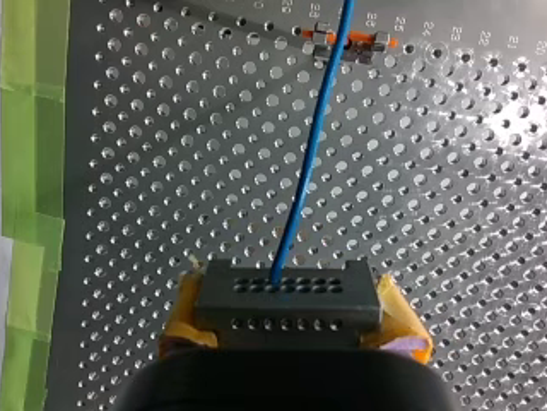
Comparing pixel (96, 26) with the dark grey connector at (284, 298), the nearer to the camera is the dark grey connector at (284, 298).
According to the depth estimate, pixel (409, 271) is 40.9 cm from the camera.
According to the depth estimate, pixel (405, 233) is 40.2 cm from the camera.
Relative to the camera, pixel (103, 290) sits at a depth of 43.2 cm.
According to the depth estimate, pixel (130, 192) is 40.8 cm from the camera.
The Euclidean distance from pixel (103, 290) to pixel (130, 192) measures 8.9 cm.
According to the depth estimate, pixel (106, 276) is 42.9 cm from the camera.
